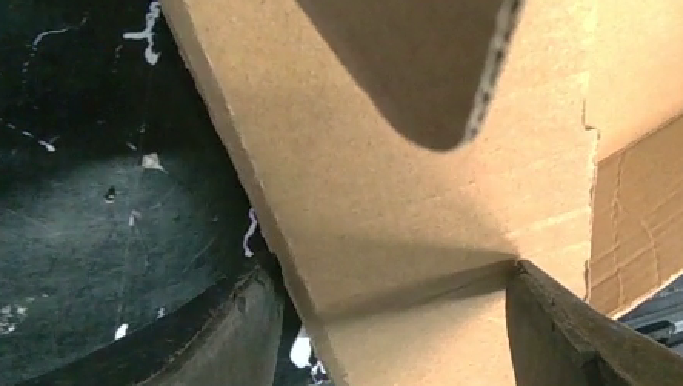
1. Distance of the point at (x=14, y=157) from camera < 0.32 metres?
Yes.
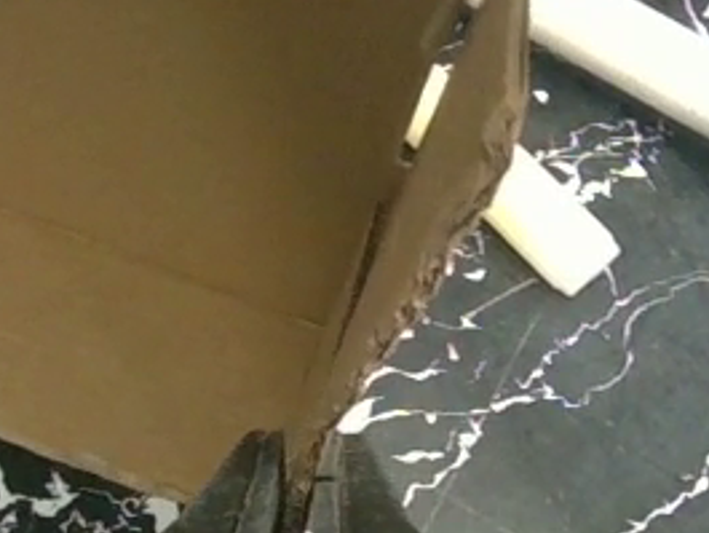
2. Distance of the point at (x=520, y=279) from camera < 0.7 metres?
Yes.
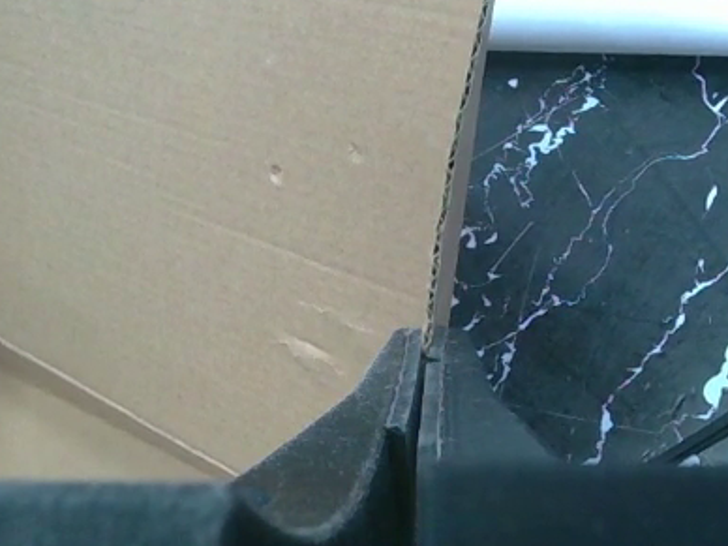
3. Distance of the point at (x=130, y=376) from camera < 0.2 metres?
No.
